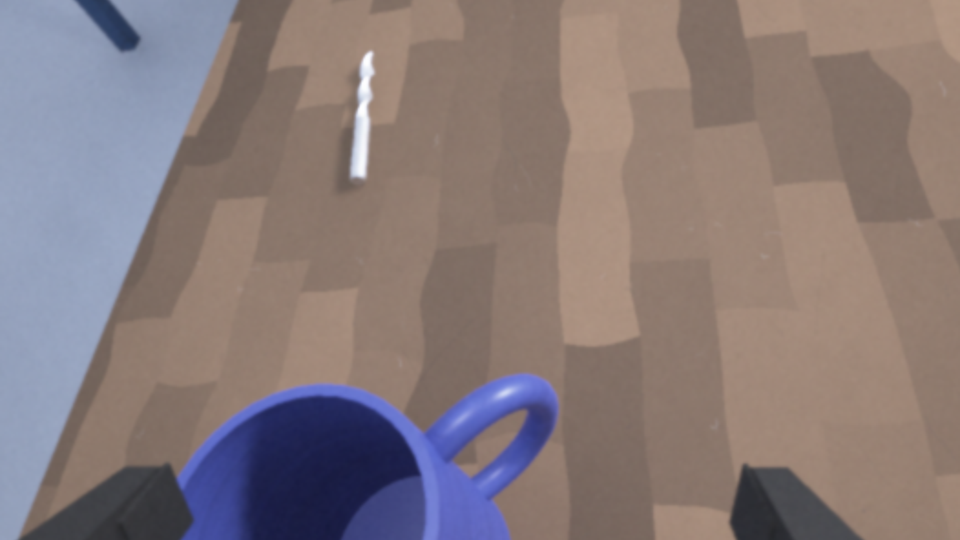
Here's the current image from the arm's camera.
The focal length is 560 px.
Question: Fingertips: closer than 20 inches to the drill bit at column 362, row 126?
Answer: yep

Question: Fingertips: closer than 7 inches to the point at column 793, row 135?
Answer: nope

